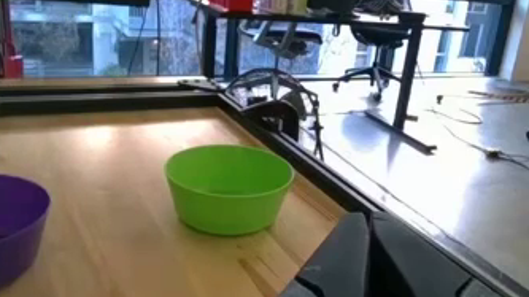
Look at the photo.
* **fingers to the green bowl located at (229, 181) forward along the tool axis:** 0.383 metres.
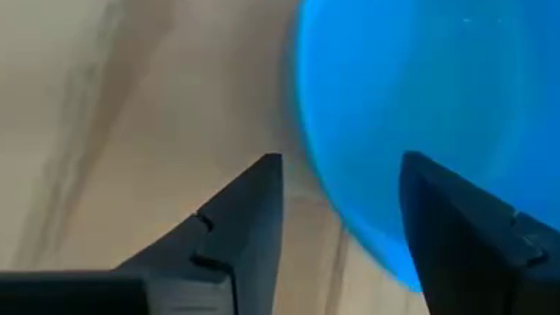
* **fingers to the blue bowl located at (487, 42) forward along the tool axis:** 0.056 metres.
